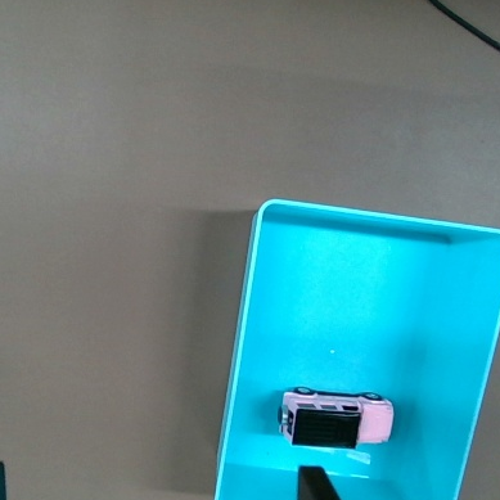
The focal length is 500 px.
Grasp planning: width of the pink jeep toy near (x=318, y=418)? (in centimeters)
5.8 cm

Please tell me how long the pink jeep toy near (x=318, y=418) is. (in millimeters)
119 mm

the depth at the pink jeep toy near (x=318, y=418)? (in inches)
20.0 in

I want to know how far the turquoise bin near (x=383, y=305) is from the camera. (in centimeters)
53.4 cm

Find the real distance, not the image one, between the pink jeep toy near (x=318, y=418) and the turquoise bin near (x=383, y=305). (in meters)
0.141 m

